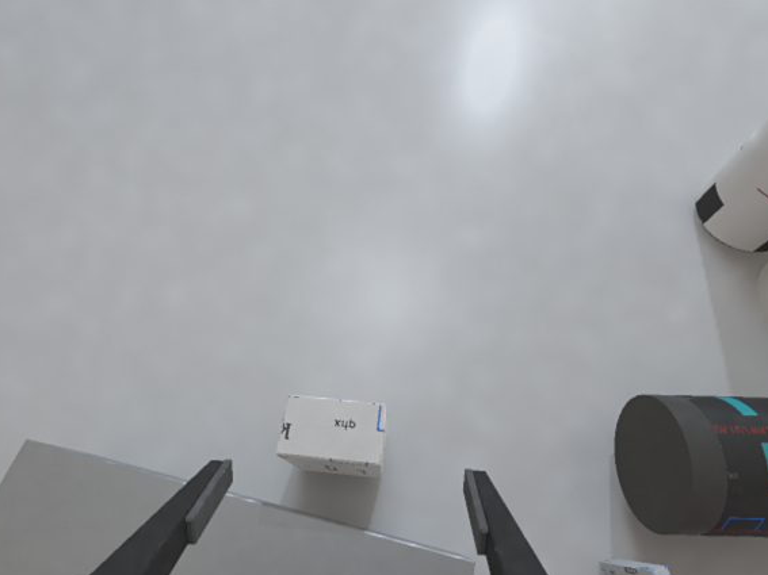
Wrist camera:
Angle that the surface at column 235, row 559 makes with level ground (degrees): 0
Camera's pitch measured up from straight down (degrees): 29
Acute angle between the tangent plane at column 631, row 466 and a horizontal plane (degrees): 90
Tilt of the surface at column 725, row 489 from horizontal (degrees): 26
